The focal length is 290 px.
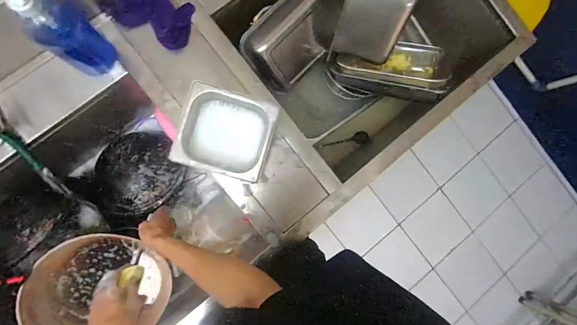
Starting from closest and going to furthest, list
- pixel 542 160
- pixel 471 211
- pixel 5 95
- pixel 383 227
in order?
pixel 5 95
pixel 383 227
pixel 542 160
pixel 471 211

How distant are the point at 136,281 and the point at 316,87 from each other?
24.61 inches

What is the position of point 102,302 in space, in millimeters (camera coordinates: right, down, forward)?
(-283, 212, 437)

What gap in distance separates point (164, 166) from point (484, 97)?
1.87 meters

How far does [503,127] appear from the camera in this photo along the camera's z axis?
65.51 inches

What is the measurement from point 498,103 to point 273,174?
1.67 m

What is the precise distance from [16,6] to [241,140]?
404 millimetres

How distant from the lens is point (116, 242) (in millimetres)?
772

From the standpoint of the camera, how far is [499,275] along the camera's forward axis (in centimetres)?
148.4

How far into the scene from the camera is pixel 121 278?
487mm

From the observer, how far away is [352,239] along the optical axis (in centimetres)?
150.8

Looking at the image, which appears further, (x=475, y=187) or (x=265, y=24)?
(x=475, y=187)

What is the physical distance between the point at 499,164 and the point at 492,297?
0.70 metres

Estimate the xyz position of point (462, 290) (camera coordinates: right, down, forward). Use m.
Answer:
(0.963, 0.707, 1.593)

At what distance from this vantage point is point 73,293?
732 millimetres

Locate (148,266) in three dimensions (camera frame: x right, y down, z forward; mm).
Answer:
(-380, 283, 781)

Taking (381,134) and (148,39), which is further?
(381,134)

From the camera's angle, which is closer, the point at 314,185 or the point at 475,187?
the point at 314,185

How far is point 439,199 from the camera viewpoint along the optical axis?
1.62 meters

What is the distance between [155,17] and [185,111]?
9.70 inches

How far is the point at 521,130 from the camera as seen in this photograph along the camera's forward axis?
159.3cm

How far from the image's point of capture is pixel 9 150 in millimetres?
598

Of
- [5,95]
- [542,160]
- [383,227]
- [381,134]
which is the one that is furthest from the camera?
[542,160]
